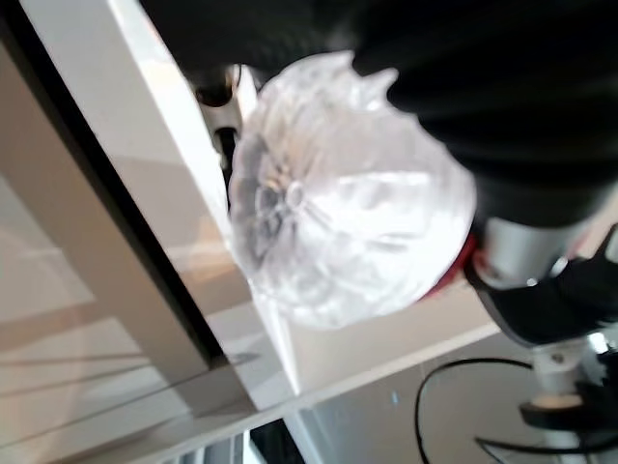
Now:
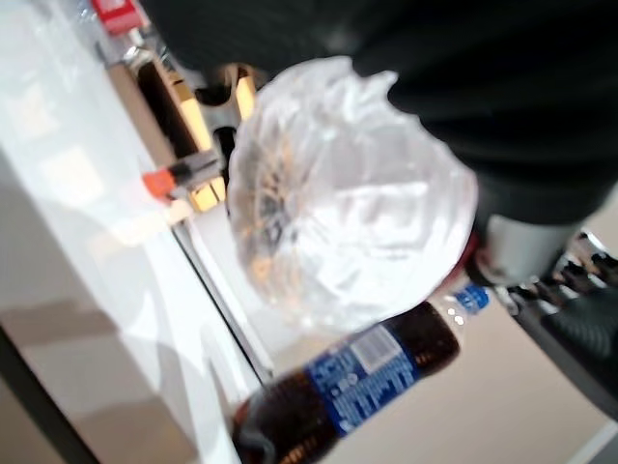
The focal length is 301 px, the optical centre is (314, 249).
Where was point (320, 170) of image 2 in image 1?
moved
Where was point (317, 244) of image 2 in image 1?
moved
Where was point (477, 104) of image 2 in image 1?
on the gripper
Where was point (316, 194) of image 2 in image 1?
moved
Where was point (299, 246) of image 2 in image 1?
moved
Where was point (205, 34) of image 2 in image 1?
on the gripper
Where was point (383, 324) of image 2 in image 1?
hidden
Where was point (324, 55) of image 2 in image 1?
on the gripper
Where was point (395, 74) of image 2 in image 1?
on the gripper
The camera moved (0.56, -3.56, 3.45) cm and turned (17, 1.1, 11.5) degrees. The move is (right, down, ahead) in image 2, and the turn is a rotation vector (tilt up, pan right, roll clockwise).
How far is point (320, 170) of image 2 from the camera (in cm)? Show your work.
Same point in image 1: it moved, so can't triangulate
Depth by eye ~ 8.1 cm
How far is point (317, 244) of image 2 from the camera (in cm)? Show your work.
Same point in image 1: it moved, so can't triangulate
Depth by eye ~ 8.2 cm
